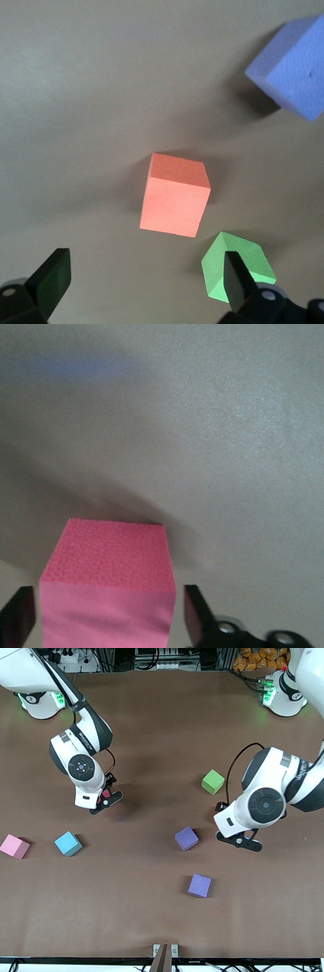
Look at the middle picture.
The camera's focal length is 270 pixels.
1. vertical offset of the red block near (106,586) from the tool axis in the gripper's frame? Answer in a sentence.
Viewed through the wrist-mounted camera, the red block near (106,586) is displaced vertically from the gripper's boresight by 25 mm up.
